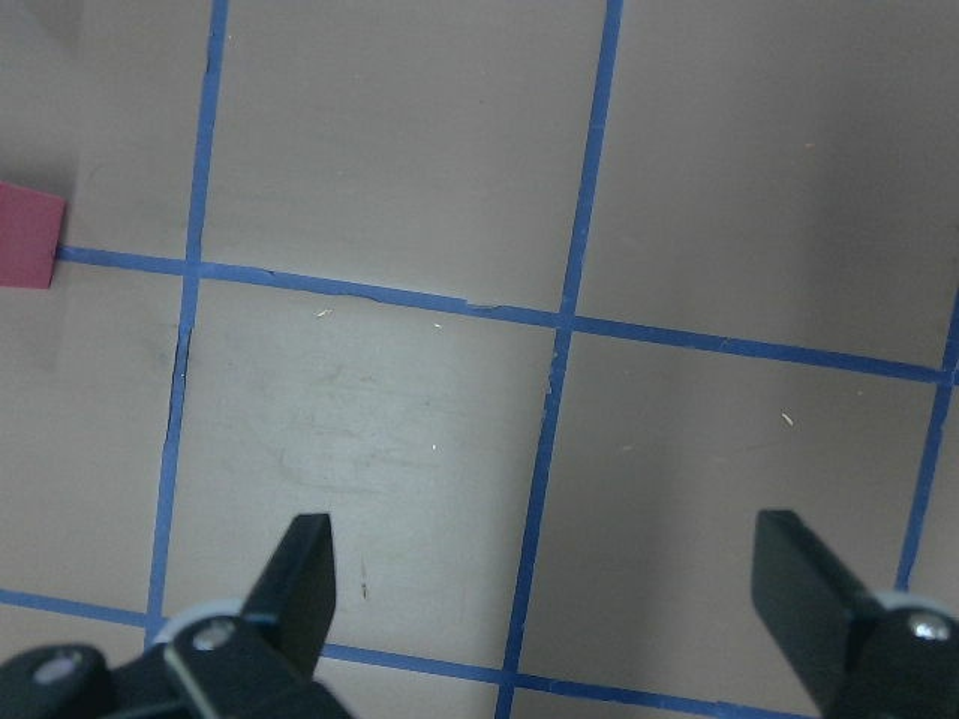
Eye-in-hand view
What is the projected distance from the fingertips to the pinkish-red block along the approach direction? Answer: ~10.7 inches
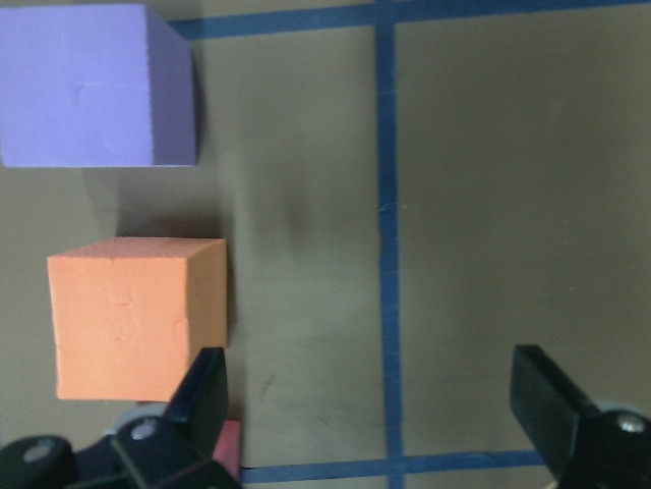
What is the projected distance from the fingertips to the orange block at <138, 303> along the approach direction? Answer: ~1.3 inches
